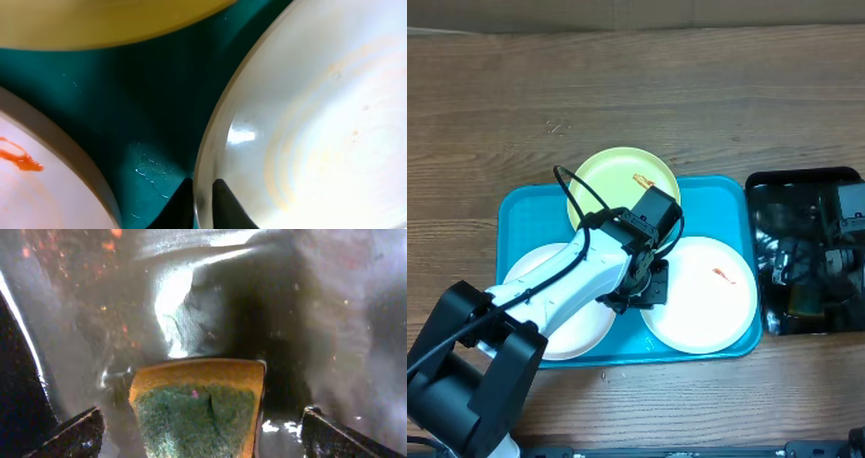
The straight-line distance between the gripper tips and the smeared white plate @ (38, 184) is 7 cm.
